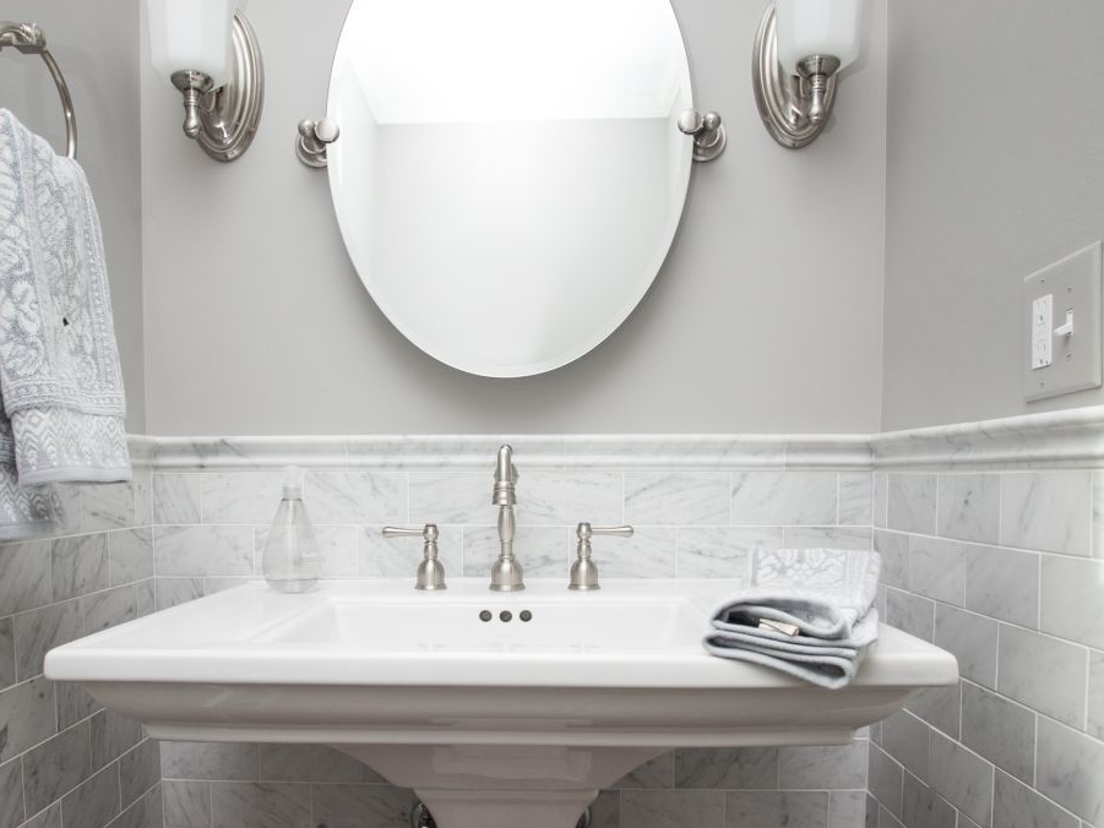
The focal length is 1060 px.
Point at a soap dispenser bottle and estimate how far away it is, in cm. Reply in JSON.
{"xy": [291, 546], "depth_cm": 119.9}
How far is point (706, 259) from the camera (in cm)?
130.3
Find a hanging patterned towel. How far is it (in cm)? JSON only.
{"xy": [32, 337], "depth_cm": 94.1}
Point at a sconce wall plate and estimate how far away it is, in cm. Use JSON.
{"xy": [787, 92], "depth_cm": 126.0}
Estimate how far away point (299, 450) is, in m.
1.329
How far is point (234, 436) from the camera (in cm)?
134.1
